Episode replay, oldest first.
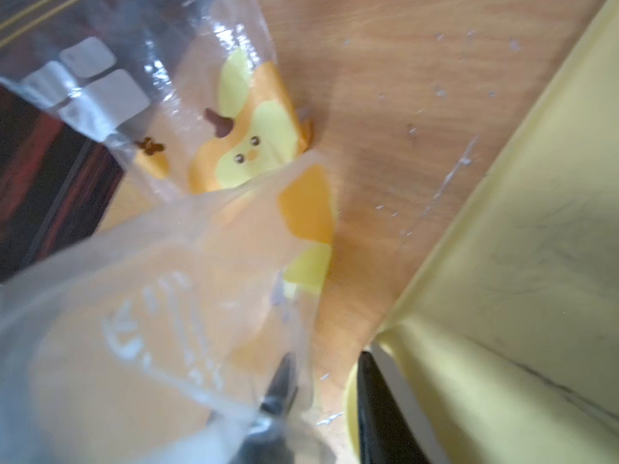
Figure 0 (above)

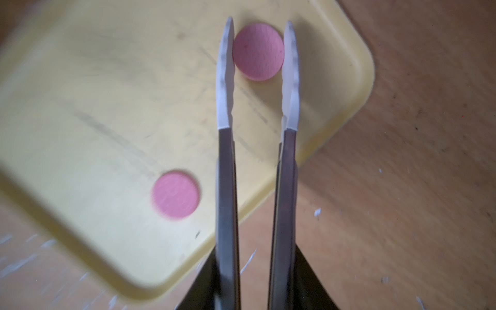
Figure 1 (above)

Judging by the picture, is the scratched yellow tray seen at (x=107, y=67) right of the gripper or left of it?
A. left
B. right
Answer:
A
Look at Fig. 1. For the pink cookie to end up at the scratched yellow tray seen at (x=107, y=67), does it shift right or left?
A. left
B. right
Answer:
A
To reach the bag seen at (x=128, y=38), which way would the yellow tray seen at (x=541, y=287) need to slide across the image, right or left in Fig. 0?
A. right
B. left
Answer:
B
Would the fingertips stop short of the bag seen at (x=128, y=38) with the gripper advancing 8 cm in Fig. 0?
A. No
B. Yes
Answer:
B
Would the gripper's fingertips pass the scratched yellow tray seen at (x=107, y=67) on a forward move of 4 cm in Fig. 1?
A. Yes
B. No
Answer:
B
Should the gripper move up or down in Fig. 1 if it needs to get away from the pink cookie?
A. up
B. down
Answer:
B
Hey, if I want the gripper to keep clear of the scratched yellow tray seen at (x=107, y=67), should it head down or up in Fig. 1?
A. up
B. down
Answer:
B
